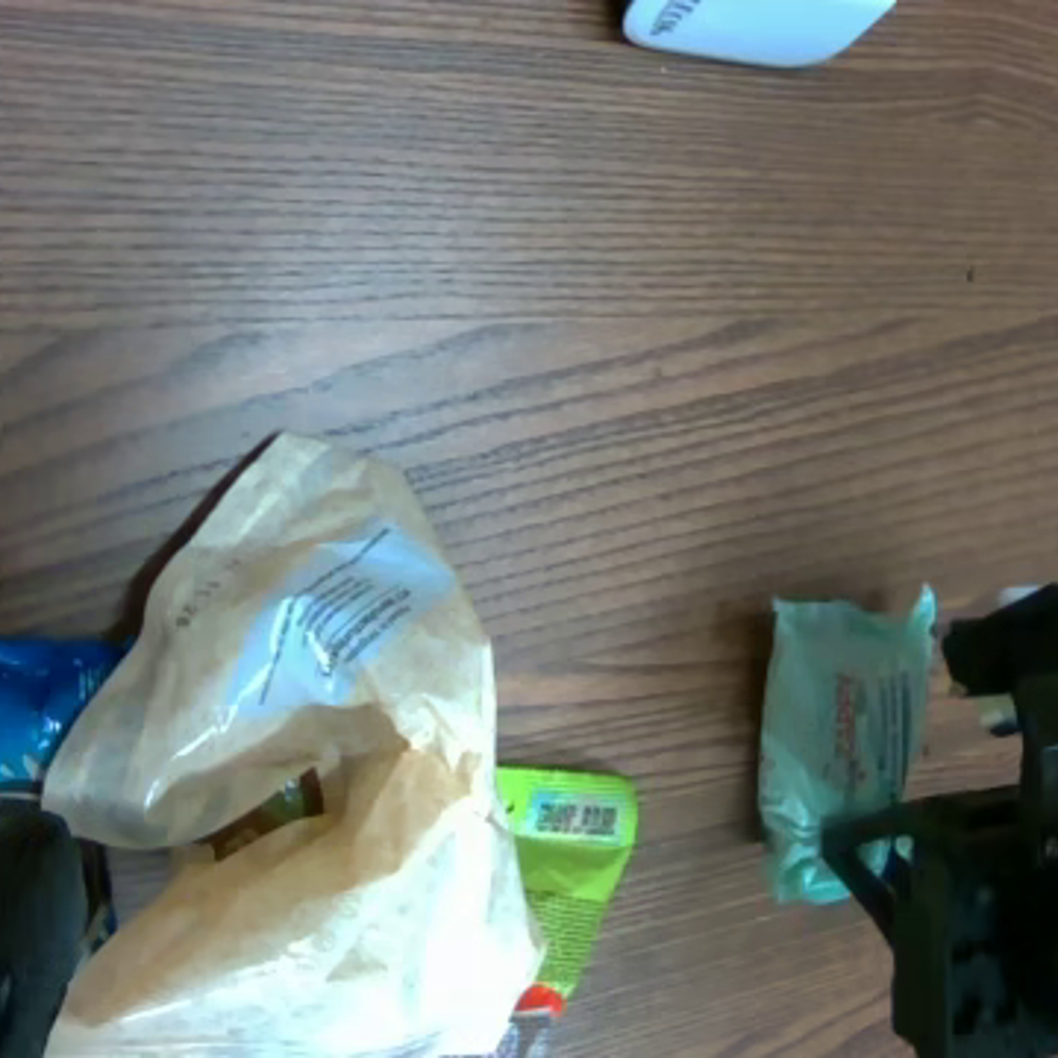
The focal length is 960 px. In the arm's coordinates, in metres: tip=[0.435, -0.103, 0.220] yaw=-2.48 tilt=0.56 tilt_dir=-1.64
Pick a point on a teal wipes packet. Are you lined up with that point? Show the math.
Teal wipes packet: pixel (850, 659)
Where the gripper would land: (324, 635)
Gap right in the image ~ 0.198 m
Gap up in the image ~ -0.025 m
Image right, in the arm's axes = (cos(yaw), sin(yaw)) = (cos(-2.48), sin(-2.48)) = (-0.789, -0.614)
Image up, in the arm's axes = (-sin(yaw), cos(yaw)) = (0.614, -0.789)
Move = gap right * image right + gap up * image up = 0.198 * (-0.789, -0.614) + (-0.025) * (0.614, -0.789) = (-0.172, -0.102) m
Target = tip + move = (0.435, -0.103) + (-0.172, -0.102) = (0.263, -0.205) m
Distance to move = sqrt((-0.172)**2 + (-0.102)**2) = 0.200 m
Lined up (within 0.02 m)? 0.200 >= 0.02, so no
